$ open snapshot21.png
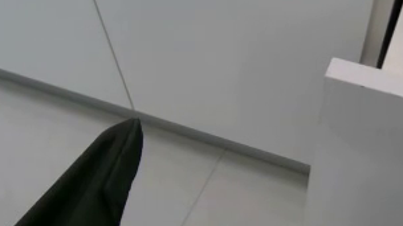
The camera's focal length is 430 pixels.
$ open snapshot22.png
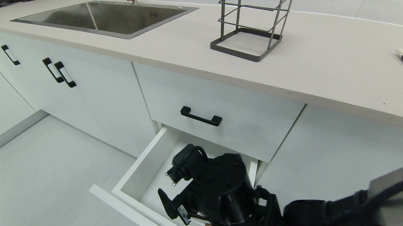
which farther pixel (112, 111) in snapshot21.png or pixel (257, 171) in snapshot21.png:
pixel (112, 111) in snapshot21.png
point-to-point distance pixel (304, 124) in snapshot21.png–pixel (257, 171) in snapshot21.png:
193mm
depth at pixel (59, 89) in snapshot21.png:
939mm
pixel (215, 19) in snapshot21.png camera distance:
567mm
